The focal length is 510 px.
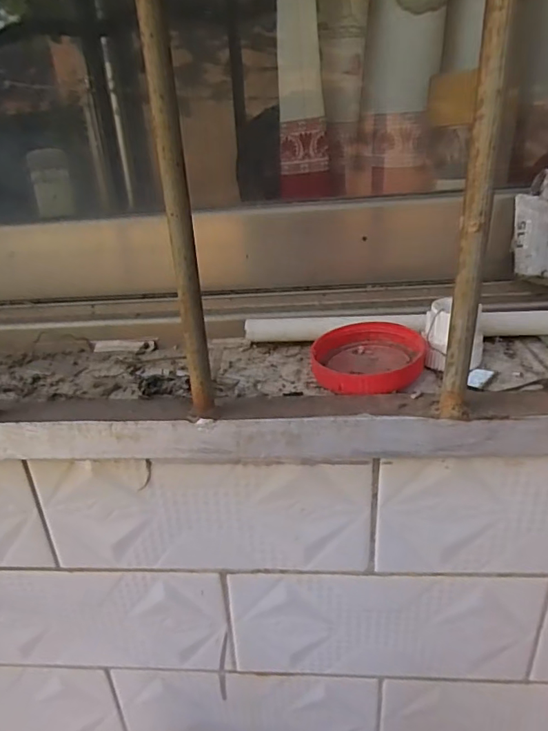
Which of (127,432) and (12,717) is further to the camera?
(12,717)

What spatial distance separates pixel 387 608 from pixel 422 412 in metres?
0.147

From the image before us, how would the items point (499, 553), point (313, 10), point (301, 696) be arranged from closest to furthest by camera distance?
1. point (499, 553)
2. point (301, 696)
3. point (313, 10)

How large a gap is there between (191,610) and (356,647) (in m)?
0.117

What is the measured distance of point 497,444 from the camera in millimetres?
268

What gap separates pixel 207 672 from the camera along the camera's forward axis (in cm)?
36.4

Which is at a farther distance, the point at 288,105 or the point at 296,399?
the point at 288,105

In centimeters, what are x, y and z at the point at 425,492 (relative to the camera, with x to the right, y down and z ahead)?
(8.5, 7.3, 28.9)

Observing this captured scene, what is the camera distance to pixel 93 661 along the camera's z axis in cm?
36.6

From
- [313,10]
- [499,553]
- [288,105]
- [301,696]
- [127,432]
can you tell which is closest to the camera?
[127,432]

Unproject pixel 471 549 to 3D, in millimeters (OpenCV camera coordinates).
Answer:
(117, 110, 304)

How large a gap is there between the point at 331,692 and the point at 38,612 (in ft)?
0.720

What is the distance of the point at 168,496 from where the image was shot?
0.980ft

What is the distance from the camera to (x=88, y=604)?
1.112ft

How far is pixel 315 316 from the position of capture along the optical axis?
356mm

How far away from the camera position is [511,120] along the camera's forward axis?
0.485m

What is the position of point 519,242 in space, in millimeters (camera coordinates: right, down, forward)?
(161, -80, 344)

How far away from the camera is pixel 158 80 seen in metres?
0.206

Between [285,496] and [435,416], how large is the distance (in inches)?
3.80

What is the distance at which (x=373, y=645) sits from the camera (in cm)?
34.5

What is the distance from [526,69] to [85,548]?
1.759 feet

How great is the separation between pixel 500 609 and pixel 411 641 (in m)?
0.063

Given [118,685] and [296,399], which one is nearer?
[296,399]
